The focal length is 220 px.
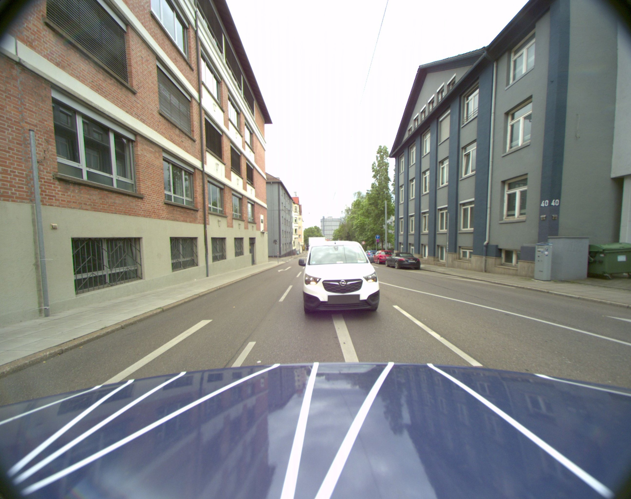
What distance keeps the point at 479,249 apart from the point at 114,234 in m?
18.3

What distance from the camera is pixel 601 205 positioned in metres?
9.88

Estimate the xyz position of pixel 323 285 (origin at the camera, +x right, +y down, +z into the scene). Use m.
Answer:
(0.14, 0.70, 4.65)

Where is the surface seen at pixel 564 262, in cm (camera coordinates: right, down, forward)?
(1046, 43, 934)

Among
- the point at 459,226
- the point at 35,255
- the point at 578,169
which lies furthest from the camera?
the point at 459,226

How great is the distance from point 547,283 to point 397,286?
646 centimetres

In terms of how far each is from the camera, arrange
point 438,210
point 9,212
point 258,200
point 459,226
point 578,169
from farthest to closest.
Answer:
point 258,200 > point 438,210 > point 459,226 > point 578,169 > point 9,212

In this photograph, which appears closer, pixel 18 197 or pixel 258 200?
pixel 18 197

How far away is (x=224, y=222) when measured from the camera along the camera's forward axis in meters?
15.6

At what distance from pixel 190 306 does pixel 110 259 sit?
9.78 ft

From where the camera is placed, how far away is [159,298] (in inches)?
313

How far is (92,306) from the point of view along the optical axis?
6.36m

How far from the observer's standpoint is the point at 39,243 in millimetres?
5090

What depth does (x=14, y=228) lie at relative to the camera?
4.74 m

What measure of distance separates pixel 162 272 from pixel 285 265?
619 inches

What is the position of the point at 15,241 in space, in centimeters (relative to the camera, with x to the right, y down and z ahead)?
(-647, -22, 475)

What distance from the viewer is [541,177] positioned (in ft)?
33.6

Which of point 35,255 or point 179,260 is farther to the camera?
point 179,260

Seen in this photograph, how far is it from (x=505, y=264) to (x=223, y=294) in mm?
15127

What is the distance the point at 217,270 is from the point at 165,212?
5.43m

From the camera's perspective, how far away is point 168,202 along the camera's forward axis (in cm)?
1004

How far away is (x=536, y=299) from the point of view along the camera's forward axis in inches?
295

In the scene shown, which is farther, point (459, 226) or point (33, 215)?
point (459, 226)
